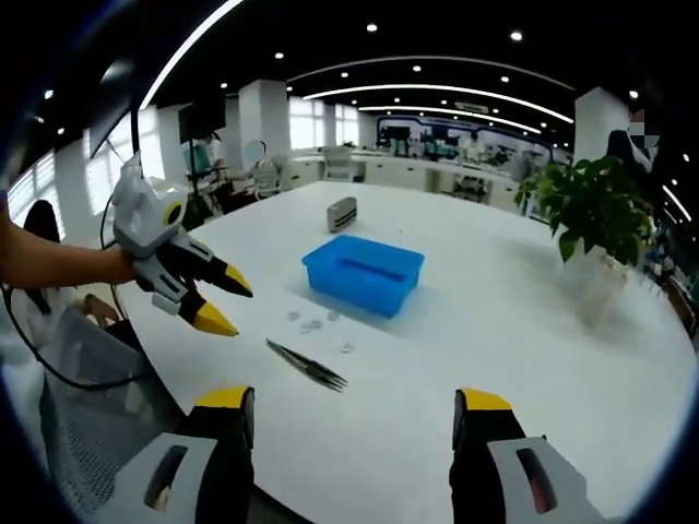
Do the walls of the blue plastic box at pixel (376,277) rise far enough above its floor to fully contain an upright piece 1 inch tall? yep
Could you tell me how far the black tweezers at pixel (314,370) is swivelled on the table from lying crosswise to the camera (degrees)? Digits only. 33
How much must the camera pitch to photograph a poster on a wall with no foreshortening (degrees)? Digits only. 30
